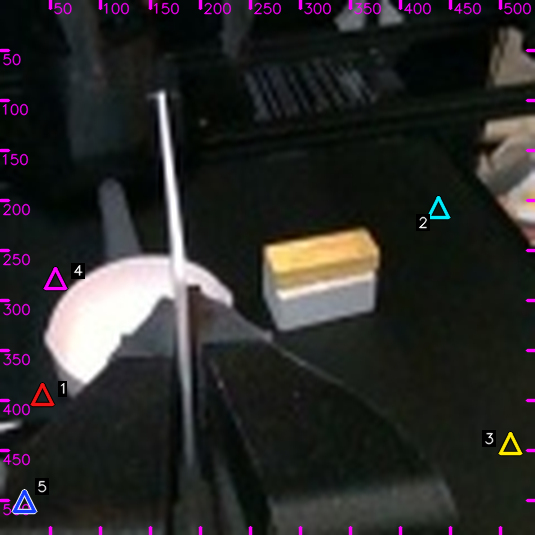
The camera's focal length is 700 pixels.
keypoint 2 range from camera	54.0 centimeters.
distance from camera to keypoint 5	7.5 centimeters.
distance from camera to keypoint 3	38.6 centimeters.
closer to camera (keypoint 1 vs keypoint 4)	Keypoint 1.
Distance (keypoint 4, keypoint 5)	41.7 centimeters.
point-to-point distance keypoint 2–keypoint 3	18.4 centimeters.
